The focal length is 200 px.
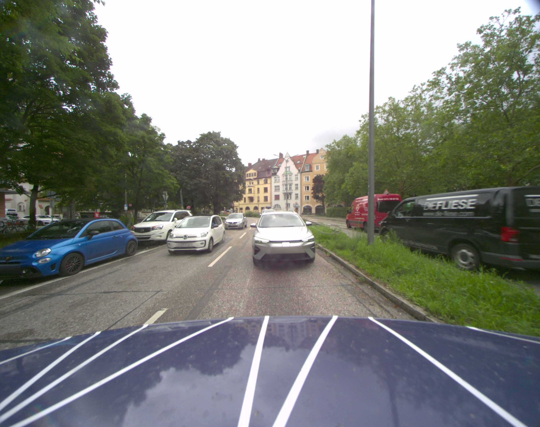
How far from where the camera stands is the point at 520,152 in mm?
12611

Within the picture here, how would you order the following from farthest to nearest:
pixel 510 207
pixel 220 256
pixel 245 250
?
pixel 245 250 > pixel 220 256 > pixel 510 207

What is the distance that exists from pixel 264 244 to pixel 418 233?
15.6 ft

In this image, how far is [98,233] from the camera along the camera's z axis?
6.68 m

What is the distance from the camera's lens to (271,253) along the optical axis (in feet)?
16.1

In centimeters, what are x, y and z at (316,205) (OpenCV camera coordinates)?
(1653, -293, 7257)

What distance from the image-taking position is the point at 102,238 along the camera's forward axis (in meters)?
6.28

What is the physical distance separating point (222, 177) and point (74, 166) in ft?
85.2

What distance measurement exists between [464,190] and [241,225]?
5274cm

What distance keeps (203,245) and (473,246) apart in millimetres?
7469

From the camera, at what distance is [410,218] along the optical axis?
662cm

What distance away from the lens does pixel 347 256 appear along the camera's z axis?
5.53 m

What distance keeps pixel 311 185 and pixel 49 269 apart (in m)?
72.3

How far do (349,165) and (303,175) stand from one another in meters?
40.8

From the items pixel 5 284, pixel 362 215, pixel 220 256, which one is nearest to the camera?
pixel 5 284

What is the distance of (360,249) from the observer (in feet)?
18.5

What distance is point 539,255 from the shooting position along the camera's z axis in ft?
11.2

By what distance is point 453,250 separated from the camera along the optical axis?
16.6 ft

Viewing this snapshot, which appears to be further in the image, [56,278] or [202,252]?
[202,252]

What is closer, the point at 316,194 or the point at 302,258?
the point at 302,258

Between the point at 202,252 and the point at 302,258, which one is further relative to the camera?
the point at 202,252

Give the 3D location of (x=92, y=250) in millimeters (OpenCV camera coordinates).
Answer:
(-5222, 1099, 5846)

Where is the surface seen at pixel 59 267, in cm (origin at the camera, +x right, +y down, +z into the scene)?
(-523, 134, 492)
